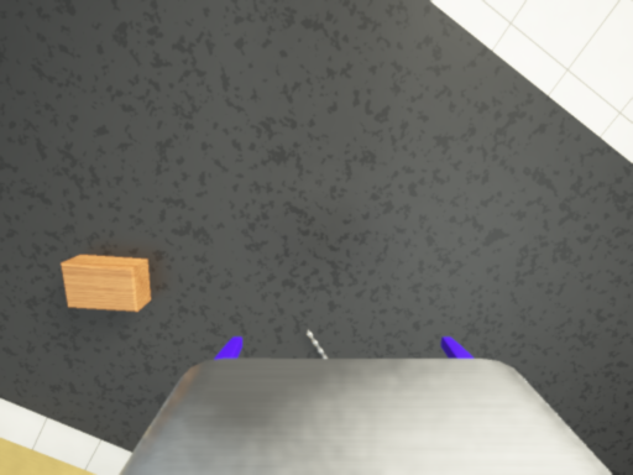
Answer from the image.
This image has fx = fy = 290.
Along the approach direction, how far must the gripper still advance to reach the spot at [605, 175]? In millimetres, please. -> 81
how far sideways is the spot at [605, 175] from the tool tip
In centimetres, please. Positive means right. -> 19.7
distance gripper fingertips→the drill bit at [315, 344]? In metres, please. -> 0.091
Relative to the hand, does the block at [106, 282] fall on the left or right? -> left
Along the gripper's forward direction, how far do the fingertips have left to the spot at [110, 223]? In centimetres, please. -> 6.9
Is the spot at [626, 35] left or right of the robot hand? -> right
